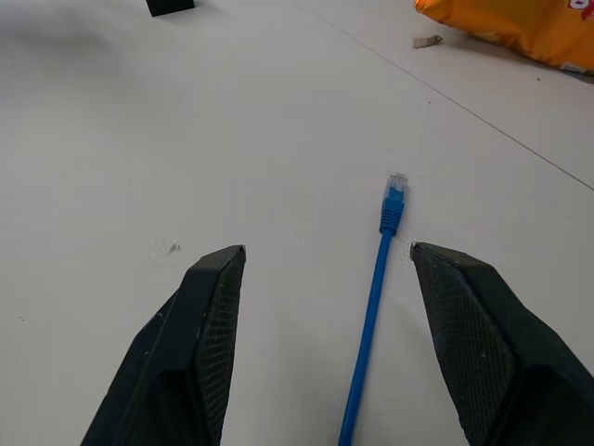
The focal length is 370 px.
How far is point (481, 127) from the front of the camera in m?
0.271

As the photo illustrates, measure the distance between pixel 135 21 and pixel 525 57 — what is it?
386mm

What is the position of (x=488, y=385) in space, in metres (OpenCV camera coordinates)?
(0.035, 0.029, 0.064)

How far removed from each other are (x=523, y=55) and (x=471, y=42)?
1.88 inches

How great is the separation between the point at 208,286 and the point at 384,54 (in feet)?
1.087

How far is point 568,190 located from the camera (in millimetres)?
230

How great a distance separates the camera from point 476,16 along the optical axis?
30.0cm

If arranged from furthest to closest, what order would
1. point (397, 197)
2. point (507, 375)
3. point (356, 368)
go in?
point (397, 197)
point (356, 368)
point (507, 375)

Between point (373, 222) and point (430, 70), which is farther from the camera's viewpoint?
point (430, 70)

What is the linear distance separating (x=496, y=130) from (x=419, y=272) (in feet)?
0.724

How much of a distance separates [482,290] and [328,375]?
9.6cm

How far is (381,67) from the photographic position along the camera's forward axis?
1.066 feet

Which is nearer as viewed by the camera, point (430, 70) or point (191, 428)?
point (191, 428)

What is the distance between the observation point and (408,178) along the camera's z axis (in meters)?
0.229

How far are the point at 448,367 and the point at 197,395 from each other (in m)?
0.053

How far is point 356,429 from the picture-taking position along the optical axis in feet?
0.441

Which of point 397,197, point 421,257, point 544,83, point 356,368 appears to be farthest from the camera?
point 544,83

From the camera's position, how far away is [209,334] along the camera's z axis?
0.217ft

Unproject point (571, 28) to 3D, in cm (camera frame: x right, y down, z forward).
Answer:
(22.0, -15.4, 28.8)

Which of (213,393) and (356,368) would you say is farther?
(356,368)

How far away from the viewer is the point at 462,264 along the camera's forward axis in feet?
0.254

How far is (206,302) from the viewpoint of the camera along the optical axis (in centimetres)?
6.9

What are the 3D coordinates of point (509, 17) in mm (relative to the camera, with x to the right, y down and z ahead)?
(177, -168, 296)
